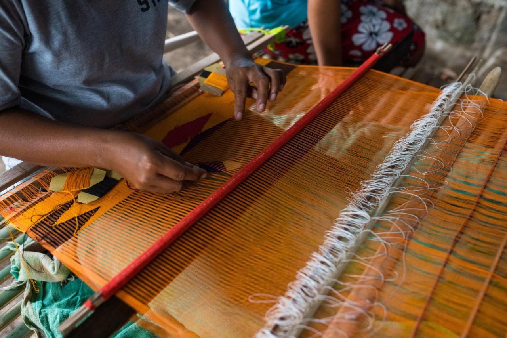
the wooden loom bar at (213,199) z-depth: 796 mm
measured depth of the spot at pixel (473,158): 866 mm
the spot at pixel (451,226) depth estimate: 761 mm
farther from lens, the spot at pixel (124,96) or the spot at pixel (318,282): the spot at pixel (124,96)
